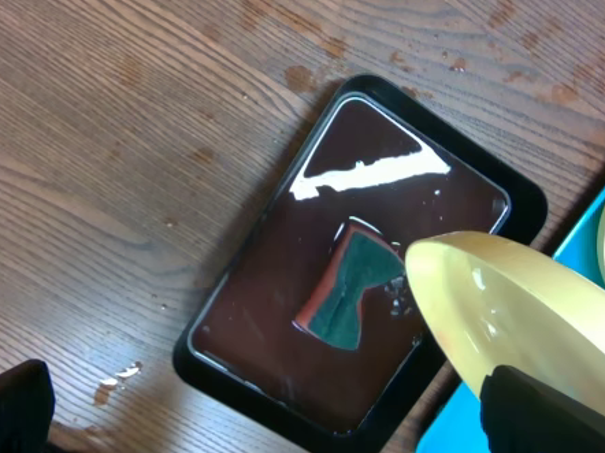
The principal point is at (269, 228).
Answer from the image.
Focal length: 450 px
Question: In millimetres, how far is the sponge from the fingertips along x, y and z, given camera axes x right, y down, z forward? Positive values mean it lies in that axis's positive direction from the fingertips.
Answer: (67, 26, 276)

